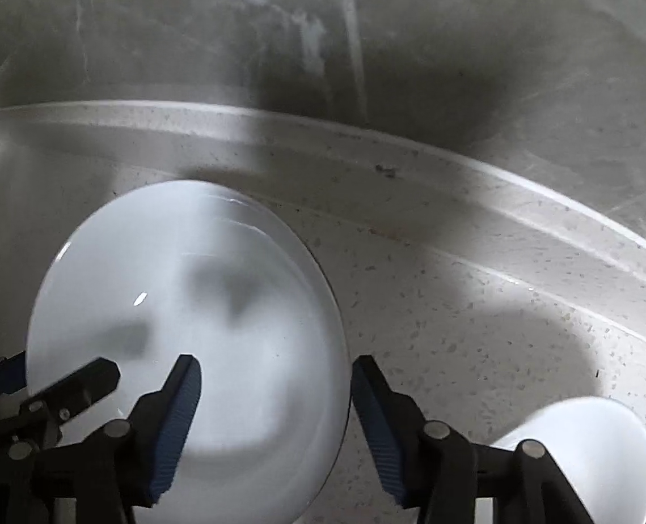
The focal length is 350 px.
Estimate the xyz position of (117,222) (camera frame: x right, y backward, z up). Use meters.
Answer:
(-0.094, -0.140, 0.019)

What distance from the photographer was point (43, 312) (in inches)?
5.03

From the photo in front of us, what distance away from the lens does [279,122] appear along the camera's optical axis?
13.2 centimetres

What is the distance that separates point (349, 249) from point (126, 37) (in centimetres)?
14.2

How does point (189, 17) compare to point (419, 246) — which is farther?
point (419, 246)

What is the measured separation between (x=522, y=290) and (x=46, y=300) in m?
0.241

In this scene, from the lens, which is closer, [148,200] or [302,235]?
[148,200]

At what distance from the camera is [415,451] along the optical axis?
0.074m

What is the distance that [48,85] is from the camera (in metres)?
0.138

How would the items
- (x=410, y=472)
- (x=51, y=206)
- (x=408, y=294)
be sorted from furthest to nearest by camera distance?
(x=51, y=206) → (x=408, y=294) → (x=410, y=472)

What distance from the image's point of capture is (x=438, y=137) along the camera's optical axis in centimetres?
11.1

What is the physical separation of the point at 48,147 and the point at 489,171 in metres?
0.326

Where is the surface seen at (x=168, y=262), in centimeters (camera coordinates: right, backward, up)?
(-7.3, -15.4, 0.0)

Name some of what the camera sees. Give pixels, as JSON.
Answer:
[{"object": "smaller white bowl", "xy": [595, 459]}]

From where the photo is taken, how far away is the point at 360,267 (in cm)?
17.5

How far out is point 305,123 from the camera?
12.8cm

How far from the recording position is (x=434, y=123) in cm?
10.5

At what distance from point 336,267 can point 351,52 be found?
11.0 centimetres
